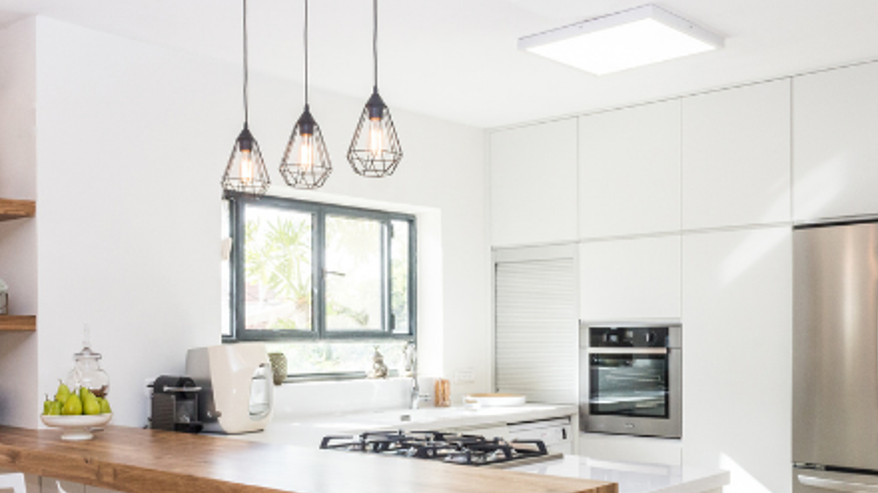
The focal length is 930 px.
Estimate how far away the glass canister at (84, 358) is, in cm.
344.7
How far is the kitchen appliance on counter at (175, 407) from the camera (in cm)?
366.4
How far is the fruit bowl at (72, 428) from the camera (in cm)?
324.8
